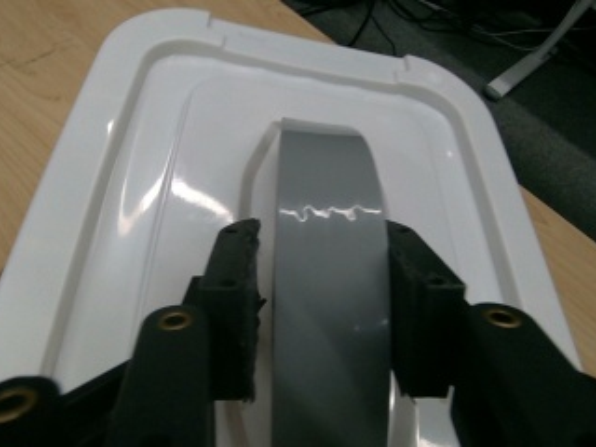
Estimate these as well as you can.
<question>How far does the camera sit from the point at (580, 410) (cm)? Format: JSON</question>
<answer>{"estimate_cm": 5.1}</answer>
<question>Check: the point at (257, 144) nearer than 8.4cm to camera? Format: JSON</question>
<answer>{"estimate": false}</answer>
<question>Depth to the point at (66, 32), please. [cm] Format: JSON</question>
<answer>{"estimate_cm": 33.3}</answer>
